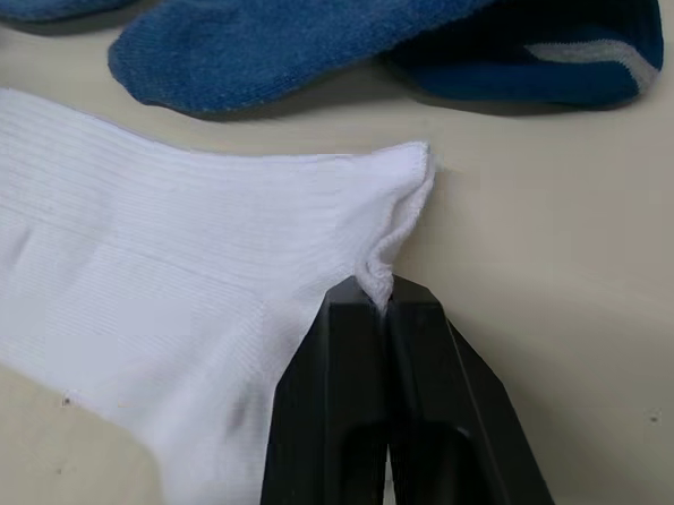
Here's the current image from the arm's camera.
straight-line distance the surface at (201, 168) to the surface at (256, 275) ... 4.5 centimeters.
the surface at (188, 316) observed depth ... 11.2 centimeters.
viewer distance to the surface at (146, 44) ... 16.3 centimeters.
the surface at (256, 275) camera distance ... 11.2 centimeters.
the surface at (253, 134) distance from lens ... 14.8 centimeters.
